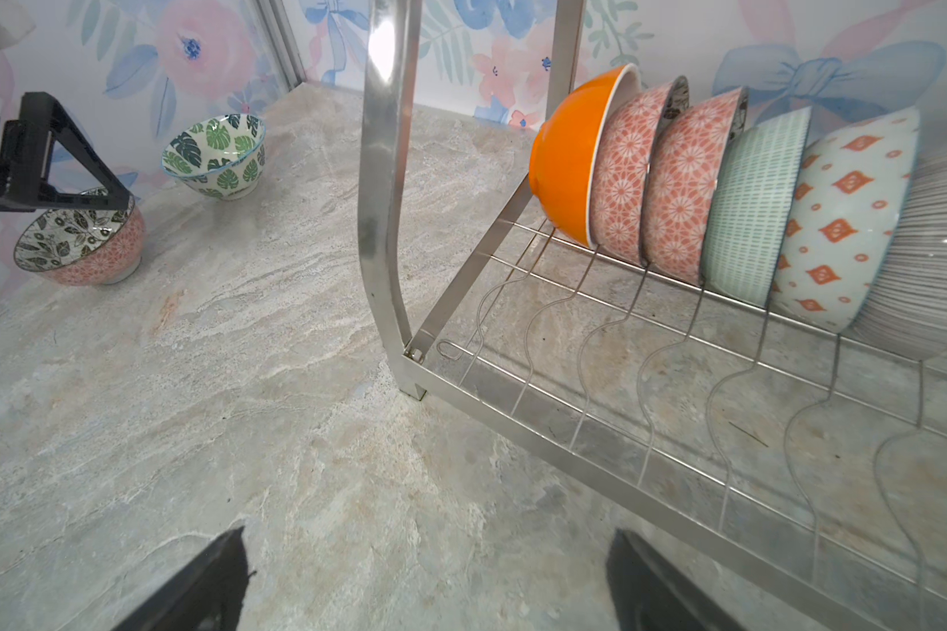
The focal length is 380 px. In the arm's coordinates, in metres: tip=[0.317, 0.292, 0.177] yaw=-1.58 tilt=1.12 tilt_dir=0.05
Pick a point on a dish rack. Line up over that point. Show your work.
Dish rack: pixel (810, 452)
Where the gripper would land: (459, 604)
Error right in the image ≈ 0.227 m
Error up in the image ≈ 0.072 m
Image right, in the arm's axes = (cos(yaw), sin(yaw)) = (cos(-1.58), sin(-1.58)) = (-0.009, -1.000)
Image up, in the arm's axes = (-sin(yaw), cos(yaw)) = (1.000, -0.009)
Move = error right · image right + error up · image up = 0.227 · (-0.009, -1.000) + 0.072 · (1.000, -0.009) = (0.070, -0.228) m
Target = tip + move = (0.317, 0.292) + (0.070, -0.228) = (0.387, 0.064) m
Distance to move = √(0.070² + (-0.228)²) = 0.239 m
Already lined up (within 0.02 m)? 0.239 ≥ 0.02, so no
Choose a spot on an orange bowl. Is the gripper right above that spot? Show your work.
Orange bowl: pixel (566, 143)
Where the gripper would land: (459, 604)
Error right in the image ≈ 0.092 m
Error up in the image ≈ 0.233 m
Image right, in the arm's axes = (cos(yaw), sin(yaw)) = (cos(-1.58), sin(-1.58)) = (-0.009, -1.000)
Image up, in the arm's axes = (-sin(yaw), cos(yaw)) = (1.000, -0.009)
Move = error right · image right + error up · image up = 0.092 · (-0.009, -1.000) + 0.233 · (1.000, -0.009) = (0.232, -0.094) m
Target = tip + move = (0.317, 0.292) + (0.232, -0.094) = (0.549, 0.198) m
Distance to move = √(0.232² + (-0.094)²) = 0.250 m
Lined up (within 0.02 m)? 0.250 ≥ 0.02, so no
